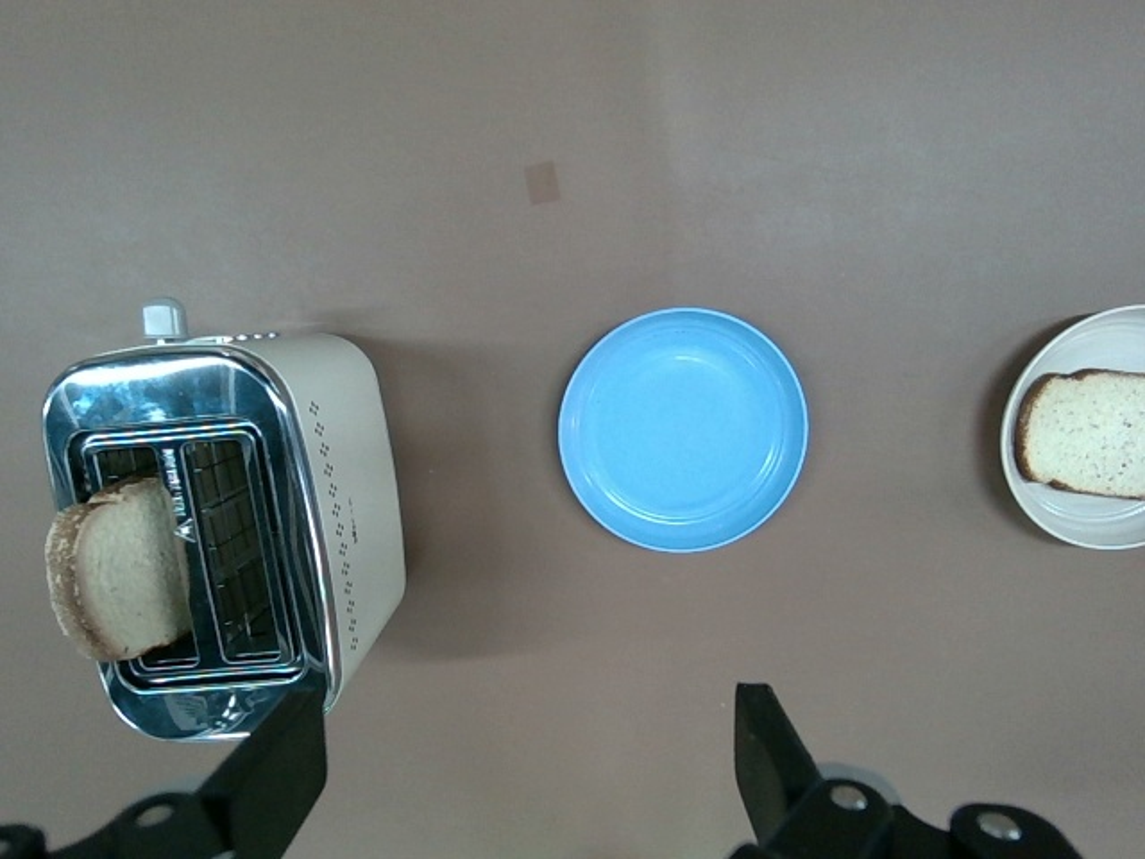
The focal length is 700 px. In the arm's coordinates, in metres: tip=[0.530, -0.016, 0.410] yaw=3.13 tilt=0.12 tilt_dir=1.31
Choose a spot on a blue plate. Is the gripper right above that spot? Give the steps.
Blue plate: pixel (682, 433)
Spot straight below the gripper: (580, 412)
Offset right in the image ≈ 0.083 m
Offset up in the image ≈ -0.020 m
Image right, in the arm's axes = (cos(yaw), sin(yaw)) = (cos(3.13), sin(3.13)) = (-1.000, 0.012)
Image up, in the arm's axes = (-sin(yaw), cos(yaw)) = (-0.012, -1.000)
Move = offset right * image right + offset up * image up = 0.083 * (-1.000, 0.012) + (-0.020) * (-0.012, -1.000) = (-0.083, 0.021) m
Goal = tip + move = (0.530, -0.016) + (-0.083, 0.021) = (0.447, 0.005) m
Distance to move = sqrt((-0.083)^2 + 0.021^2) = 0.086 m
Lined up (within 0.02 m)? 0.086 >= 0.02, so no
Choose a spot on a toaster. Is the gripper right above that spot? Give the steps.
Toaster: pixel (260, 430)
Spot straight below the gripper: (580, 412)
Offset right in the image ≈ -0.178 m
Offset up in the image ≈ 0.021 m, after correcting for the viewing angle (in raw pixels, the point is below the landing spot)
Image right, in the arm's axes = (cos(yaw), sin(yaw)) = (cos(3.13), sin(3.13)) = (-1.000, 0.012)
Image up, in the arm's axes = (-sin(yaw), cos(yaw)) = (-0.012, -1.000)
Move = offset right * image right + offset up * image up = -0.178 * (-1.000, 0.012) + 0.021 * (-0.012, -1.000) = (0.178, -0.023) m
Goal = tip + move = (0.530, -0.016) + (0.178, -0.023) = (0.708, -0.039) m
Distance to move = sqrt(0.178^2 + (-0.023)^2) = 0.179 m
Lined up (within 0.02 m)? 0.179 >= 0.02, so no
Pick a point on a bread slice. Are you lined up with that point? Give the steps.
Bread slice: pixel (113, 553)
Spot straight below the gripper: (580, 412)
Offset right in the image ≈ -0.258 m
Offset up in the image ≈ -0.044 m
Image right, in the arm's axes = (cos(yaw), sin(yaw)) = (cos(3.13), sin(3.13)) = (-1.000, 0.012)
Image up, in the arm's axes = (-sin(yaw), cos(yaw)) = (-0.012, -1.000)
Move = offset right * image right + offset up * image up = -0.258 * (-1.000, 0.012) + (-0.044) * (-0.012, -1.000) = (0.259, 0.041) m
Goal = tip + move = (0.530, -0.016) + (0.259, 0.041) = (0.789, 0.025) m
Distance to move = sqrt(0.259^2 + 0.041^2) = 0.262 m
Lined up (within 0.02 m)? 0.262 >= 0.02, so no
